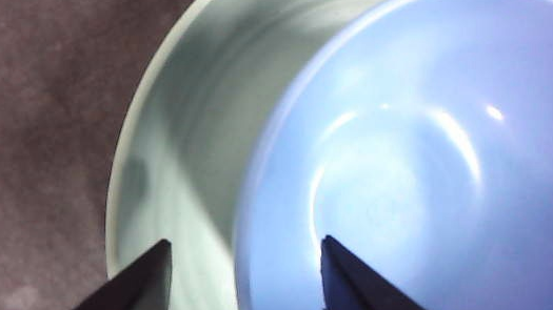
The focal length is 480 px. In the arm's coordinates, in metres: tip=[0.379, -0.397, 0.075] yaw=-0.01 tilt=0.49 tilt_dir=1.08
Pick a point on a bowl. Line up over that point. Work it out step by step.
Bowl: pixel (409, 180)
Going straight down, the gripper lands at: (224, 234)
Error right in the image: about 0.066 m
Error up in the image: about 0.018 m
Image right, in the arm's axes = (cos(yaw), sin(yaw)) = (cos(-0.01), sin(-0.01)) = (1.000, -0.010)
Image up, in the arm's axes = (-sin(yaw), cos(yaw)) = (0.010, 1.000)
Move = error right * image right + error up * image up = 0.066 * (1.000, -0.010) + 0.018 * (0.010, 1.000) = (0.066, 0.017) m
Target = tip + move = (0.379, -0.397) + (0.066, 0.017) = (0.445, -0.380) m
Length of the move = sqrt(0.066^2 + 0.017^2) = 0.068 m
Lined up before the move (within 0.02 m)? 0.068 >= 0.02, so no
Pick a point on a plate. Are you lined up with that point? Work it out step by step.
Plate: pixel (189, 126)
Going straight down, the gripper lands at: (224, 234)
Error right in the image: about -0.013 m
Error up in the image: about 0.035 m
Image right, in the arm's axes = (cos(yaw), sin(yaw)) = (cos(-0.01), sin(-0.01)) = (1.000, -0.010)
Image up, in the arm's axes = (-sin(yaw), cos(yaw)) = (0.010, 1.000)
Move = error right * image right + error up * image up = -0.013 * (1.000, -0.010) + 0.035 * (0.010, 1.000) = (-0.013, 0.035) m
Target = tip + move = (0.379, -0.397) + (-0.013, 0.035) = (0.366, -0.362) m
Length of the move = sqrt((-0.013)^2 + 0.035^2) = 0.037 m
Lined up (within 0.02 m)? 0.037 >= 0.02, so no
